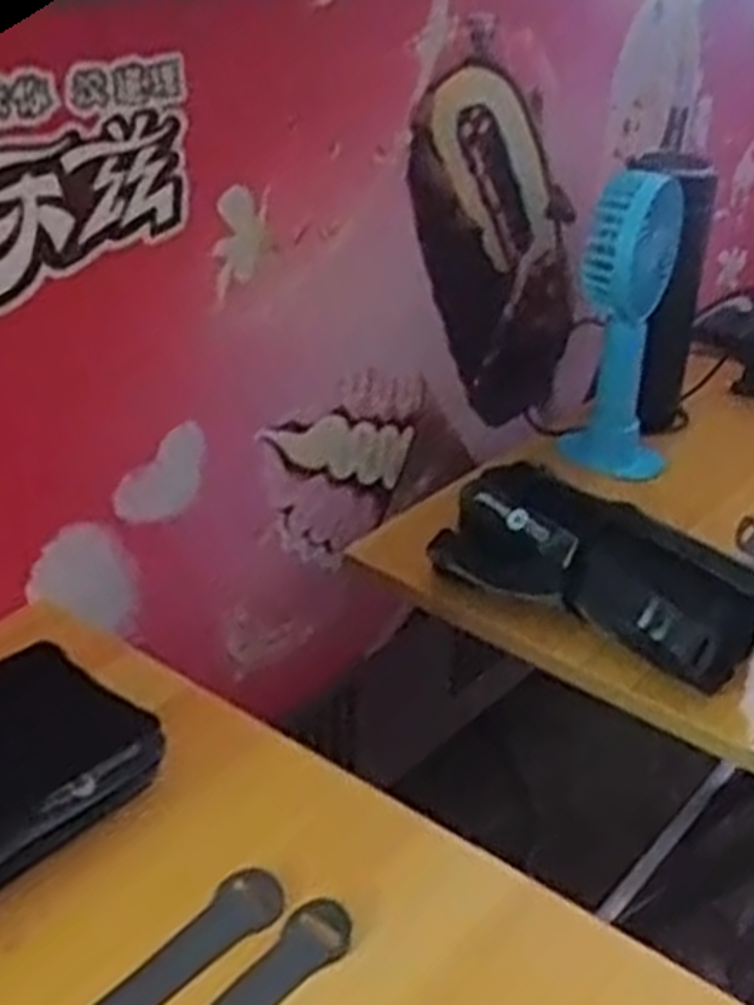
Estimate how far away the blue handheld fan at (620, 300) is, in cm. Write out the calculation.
Opposite edges: (632, 169), (610, 476)
Actual span ≈ 22.2 cm
Span in pixels = √((632 − 610)² + (476 − 169)²) = 308 px
Focal length ≈ 1210 px
Distance = focal length × actual span / span in pixels = 1210 × 22.2 / 308 = 87.2 cm
